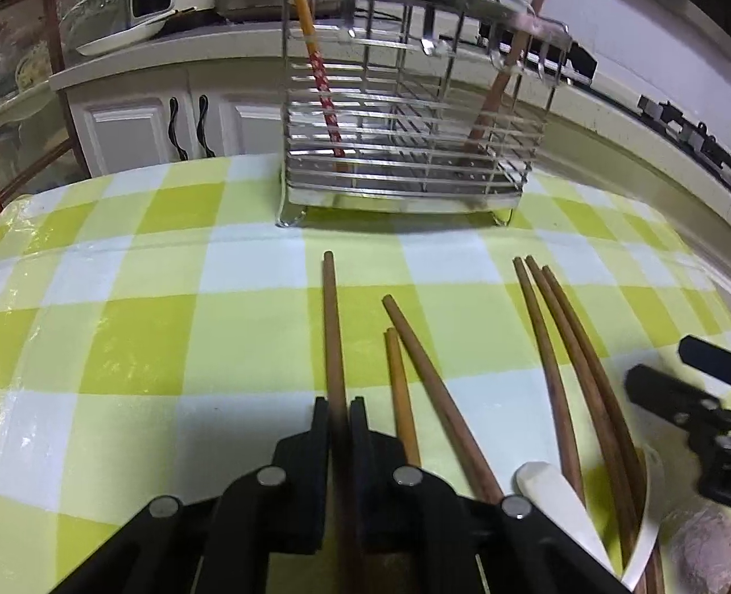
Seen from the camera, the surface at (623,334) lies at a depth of 184mm.
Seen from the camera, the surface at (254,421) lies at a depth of 125mm.
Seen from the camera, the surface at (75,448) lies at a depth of 100mm.
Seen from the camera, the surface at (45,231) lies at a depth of 189mm.
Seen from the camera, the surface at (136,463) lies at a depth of 104mm.
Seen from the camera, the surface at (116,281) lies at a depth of 163mm.
